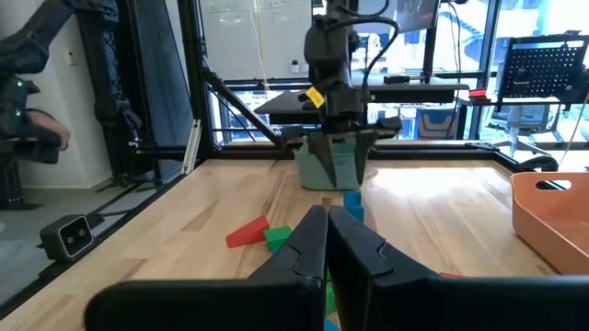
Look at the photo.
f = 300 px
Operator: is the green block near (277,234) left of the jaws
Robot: Yes.
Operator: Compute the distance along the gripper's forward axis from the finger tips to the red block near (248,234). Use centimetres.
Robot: 26.9 cm.
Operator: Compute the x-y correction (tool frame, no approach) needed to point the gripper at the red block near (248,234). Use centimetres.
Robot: Left: 8.4 cm and down: 18.5 cm.
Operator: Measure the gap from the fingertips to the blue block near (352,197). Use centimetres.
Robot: 39.3 cm.
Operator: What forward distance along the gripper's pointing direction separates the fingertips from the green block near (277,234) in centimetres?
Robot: 25.4 cm.
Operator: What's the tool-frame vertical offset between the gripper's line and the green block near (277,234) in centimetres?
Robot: Down: 17.5 cm.
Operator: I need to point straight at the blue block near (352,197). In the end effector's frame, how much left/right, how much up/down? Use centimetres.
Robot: Right: 7.5 cm and down: 16.5 cm.
